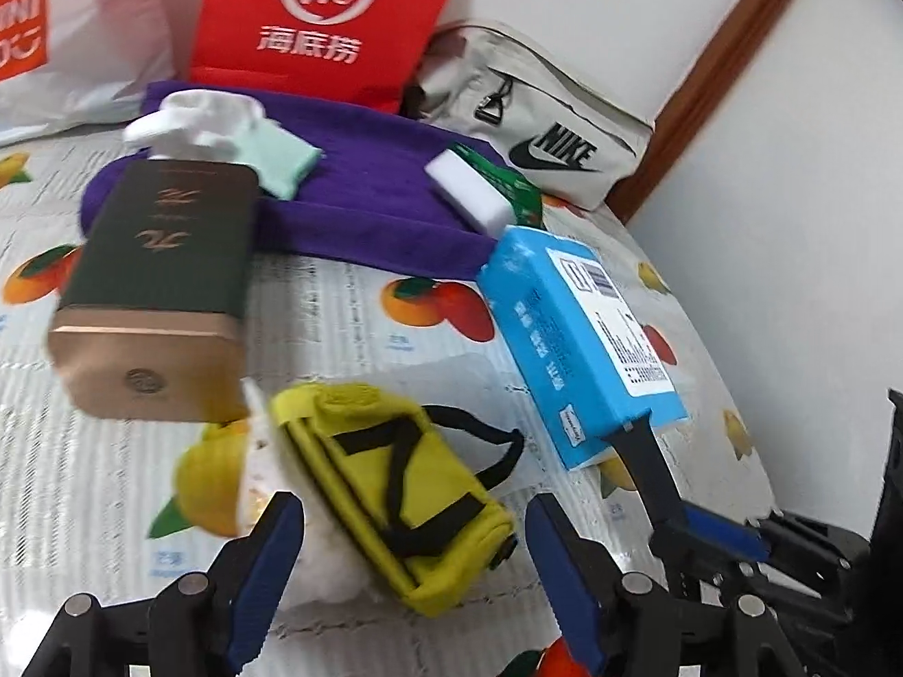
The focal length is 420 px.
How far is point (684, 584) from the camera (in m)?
0.16
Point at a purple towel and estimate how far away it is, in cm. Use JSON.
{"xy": [346, 211], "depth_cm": 23.8}
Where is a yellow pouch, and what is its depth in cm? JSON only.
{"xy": [427, 520], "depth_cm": 15.8}
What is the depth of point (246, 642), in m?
0.07
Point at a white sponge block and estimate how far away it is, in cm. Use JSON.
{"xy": [461, 183], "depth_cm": 30.9}
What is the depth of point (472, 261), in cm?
29.0
